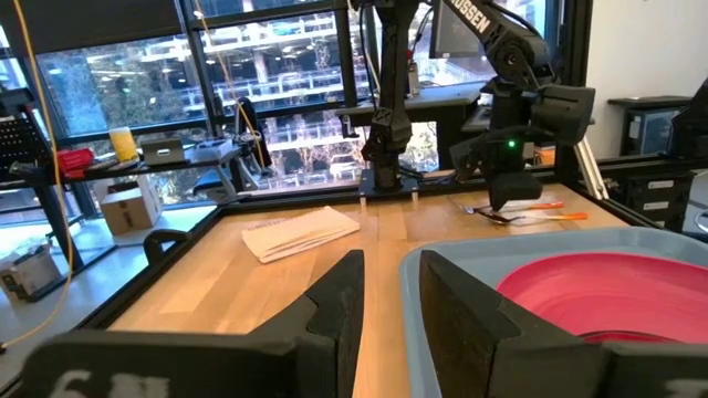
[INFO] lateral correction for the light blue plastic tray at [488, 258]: right
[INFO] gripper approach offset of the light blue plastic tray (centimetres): 34.6
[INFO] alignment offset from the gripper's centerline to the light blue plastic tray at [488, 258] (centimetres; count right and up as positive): 17.1, -18.8
